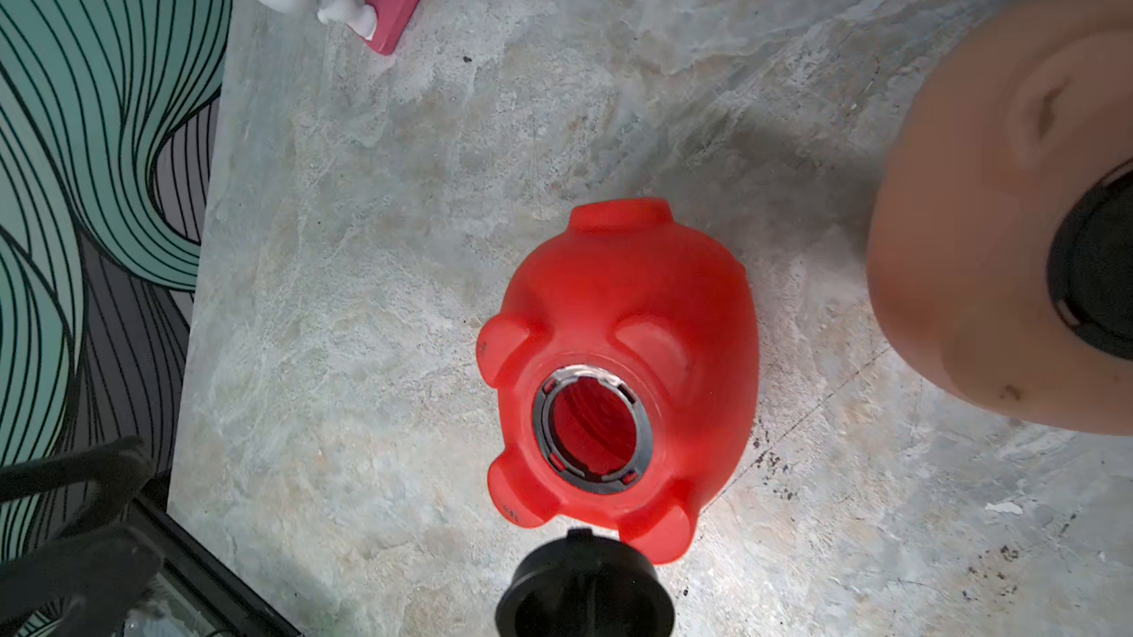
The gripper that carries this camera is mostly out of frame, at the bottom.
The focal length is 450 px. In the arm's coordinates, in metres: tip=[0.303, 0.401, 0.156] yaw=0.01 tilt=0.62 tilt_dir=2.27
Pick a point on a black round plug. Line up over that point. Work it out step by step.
Black round plug: pixel (528, 612)
Spot straight below the gripper: (651, 522)
Error right in the image ~ -0.007 m
Error up in the image ~ 0.002 m
Image right, in the arm's axes = (cos(yaw), sin(yaw)) = (cos(0.01), sin(0.01)) = (1.000, 0.010)
Image up, in the arm's axes = (-sin(yaw), cos(yaw)) = (-0.010, 1.000)
Move = error right * image right + error up * image up = -0.007 * (1.000, 0.010) + 0.002 * (-0.010, 1.000) = (-0.007, 0.002) m
New position = tip + move = (0.303, 0.401) + (-0.007, 0.002) = (0.296, 0.403) m
Distance to move = sqrt((-0.007)**2 + 0.002**2) = 0.007 m
Lined up to begin with (within 0.02 m)? 0.007 < 0.02, so yes
